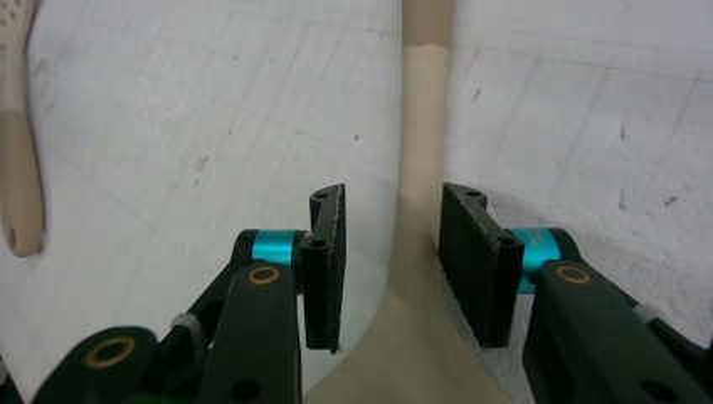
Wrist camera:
Q: What's the depth of the beige spatula located at 419,253 in this frame? Report lengths in cm. Just the number.
A: 9.7
Q: Determine whether pixel 73,21 is positioned at a distance of less than 20 cm from the camera. Write 1 for yes and 0 for no.
A: 0
Q: Find the distance between pixel 241,64 and the camera. Report lengths in cm. Just the number.
A: 17.8
Q: Is pixel 137,186 nearer to the camera than pixel 668,164, or the other way round?
A: pixel 668,164
Q: how much further back is pixel 199,249 compared to pixel 542,233
Report lengths in cm. Just the number.
A: 8.6
Q: How far is pixel 663,179 from where the picture was taken? Report lengths in cm. Just the number.
A: 9.1
Q: Give the 3D distance separating pixel 137,186 and the beige spatula located at 419,253. Report lengths in cm. Just the number.
A: 16.9
